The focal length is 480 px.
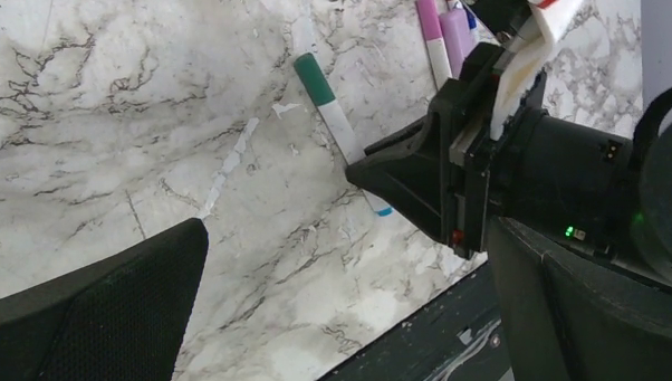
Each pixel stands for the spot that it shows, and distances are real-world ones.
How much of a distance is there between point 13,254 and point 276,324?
14.1 cm

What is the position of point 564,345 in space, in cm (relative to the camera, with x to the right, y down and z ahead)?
(4.5, 3.0, 9.3)

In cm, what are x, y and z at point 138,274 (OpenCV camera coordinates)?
(-4.2, 1.8, 10.8)

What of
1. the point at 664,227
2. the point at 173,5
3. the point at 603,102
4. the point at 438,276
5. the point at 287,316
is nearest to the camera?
the point at 664,227

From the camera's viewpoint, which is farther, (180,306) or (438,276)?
(438,276)

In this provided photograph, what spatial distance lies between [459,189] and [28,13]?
0.200 metres

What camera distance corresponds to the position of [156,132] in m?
0.238

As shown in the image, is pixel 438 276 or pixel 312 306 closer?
pixel 312 306

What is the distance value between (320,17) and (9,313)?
24.8 cm

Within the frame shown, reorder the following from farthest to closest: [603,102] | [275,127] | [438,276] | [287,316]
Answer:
[603,102]
[438,276]
[287,316]
[275,127]

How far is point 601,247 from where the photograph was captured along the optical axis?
20.0cm

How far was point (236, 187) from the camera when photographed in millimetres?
268

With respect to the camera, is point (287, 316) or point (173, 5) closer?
point (173, 5)

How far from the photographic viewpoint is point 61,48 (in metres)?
0.208

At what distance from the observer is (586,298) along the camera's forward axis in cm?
8.3

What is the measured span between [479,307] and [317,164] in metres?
0.232

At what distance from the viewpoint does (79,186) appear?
219mm

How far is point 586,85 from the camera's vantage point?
54.3cm

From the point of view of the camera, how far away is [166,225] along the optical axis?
0.246m

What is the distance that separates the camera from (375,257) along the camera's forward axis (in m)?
0.344

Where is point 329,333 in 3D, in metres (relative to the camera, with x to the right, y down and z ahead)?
(-0.003, 0.094, 0.323)

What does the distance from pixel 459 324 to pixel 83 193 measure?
319 millimetres
